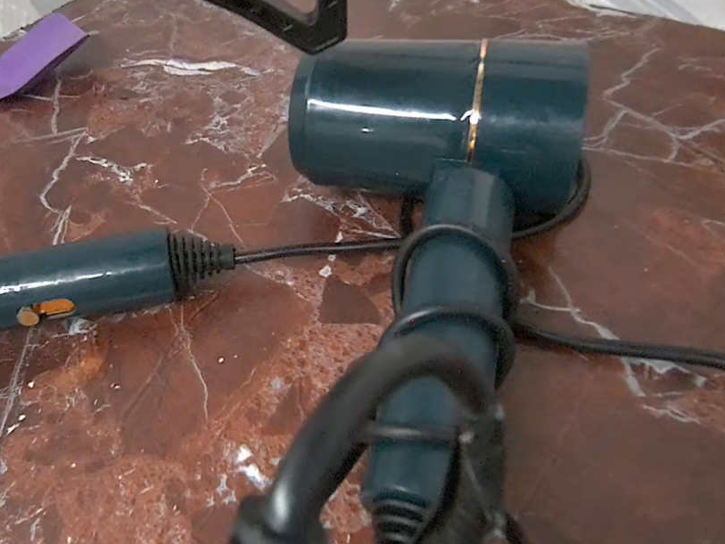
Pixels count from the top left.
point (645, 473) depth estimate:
21.4 cm.
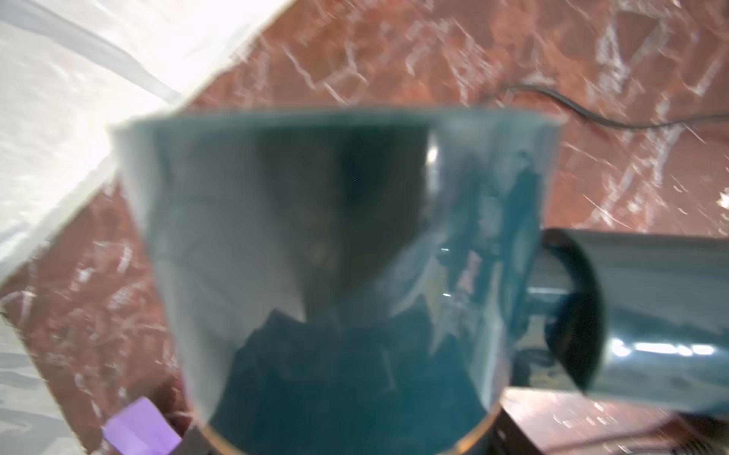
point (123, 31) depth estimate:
23.1 cm.
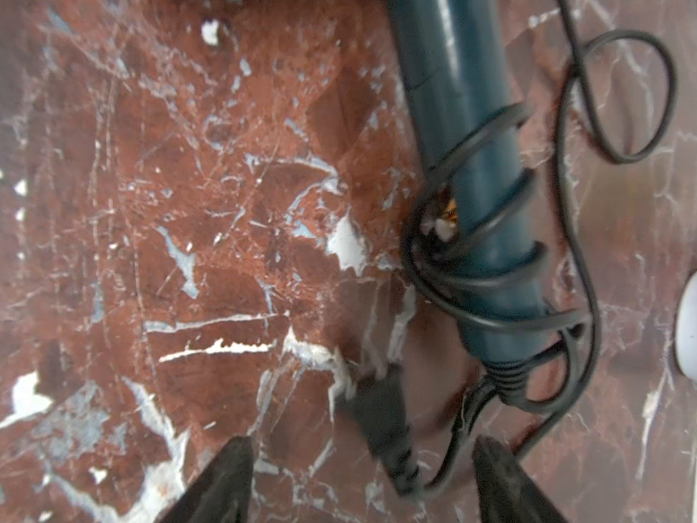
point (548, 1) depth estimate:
17.8 cm.
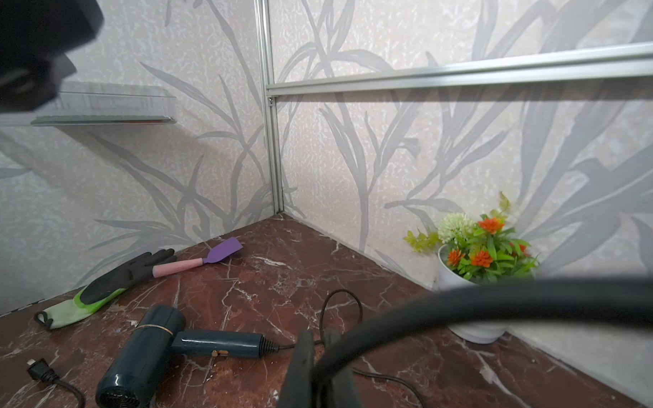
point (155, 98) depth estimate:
50.8 cm.
